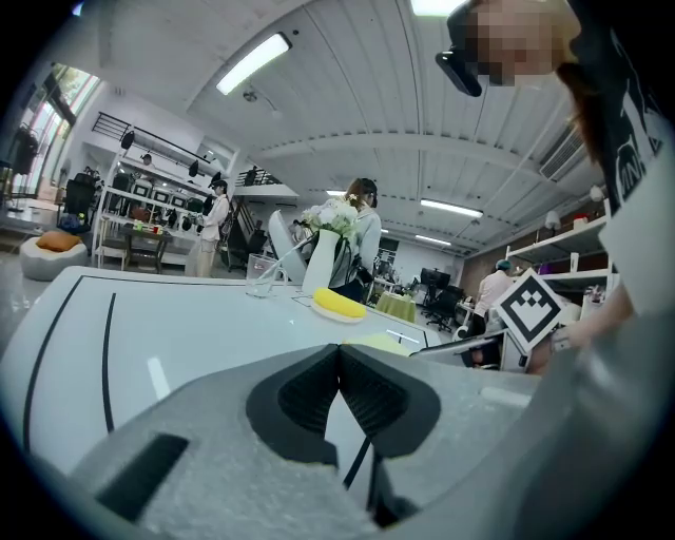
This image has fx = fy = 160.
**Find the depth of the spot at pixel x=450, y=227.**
~160.5 in

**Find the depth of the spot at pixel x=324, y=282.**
~22.4 in

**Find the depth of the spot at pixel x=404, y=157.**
~90.2 in

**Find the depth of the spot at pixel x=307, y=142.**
~97.4 in

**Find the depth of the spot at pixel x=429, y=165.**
~87.0 in

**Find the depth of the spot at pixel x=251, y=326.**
~9.7 in

